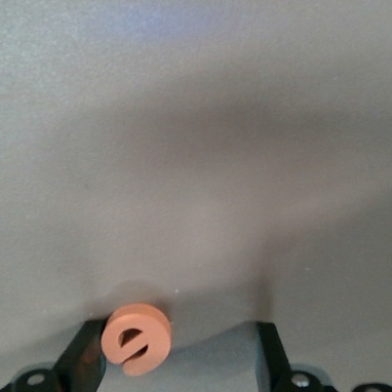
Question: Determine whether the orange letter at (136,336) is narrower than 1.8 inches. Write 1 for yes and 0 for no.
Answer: 1

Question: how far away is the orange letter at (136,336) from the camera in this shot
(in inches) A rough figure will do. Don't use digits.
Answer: six inches

